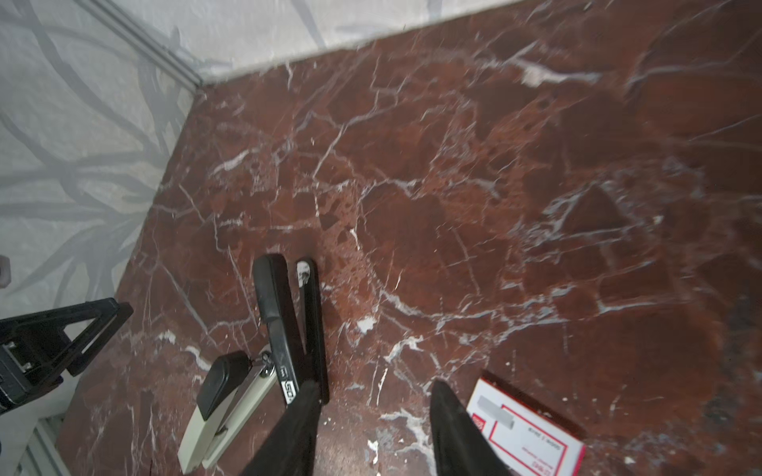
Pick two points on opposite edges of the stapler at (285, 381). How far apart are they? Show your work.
Real size ≈ 11.4 cm
Opposite edges: (222, 355), (328, 400)
Size in pixels = √((328 − 222)² + (400 − 355)²) = 115 px
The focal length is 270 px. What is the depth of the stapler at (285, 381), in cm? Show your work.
Distance = focal length × real size ÷ size in pixels = 270 × 11.4 ÷ 115 = 26.8 cm
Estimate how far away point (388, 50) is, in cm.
37.6
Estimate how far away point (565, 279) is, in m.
0.215
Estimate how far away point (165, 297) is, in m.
0.446
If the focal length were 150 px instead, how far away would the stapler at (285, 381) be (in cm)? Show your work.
Distance = focal length × real size ÷ size in pixels = 150 × 11.4 ÷ 115 = 14.9 cm
